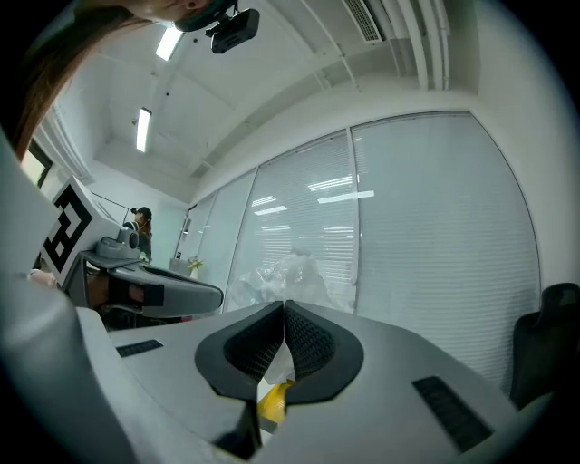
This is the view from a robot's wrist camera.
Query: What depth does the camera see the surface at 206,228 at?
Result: 197.1 cm.
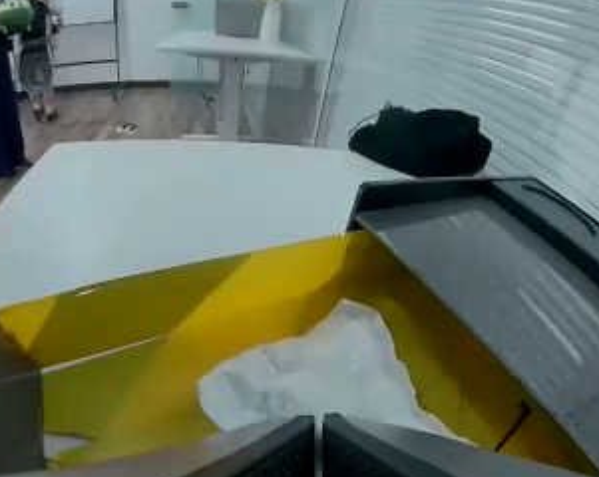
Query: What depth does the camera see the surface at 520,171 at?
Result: 37.5 cm.
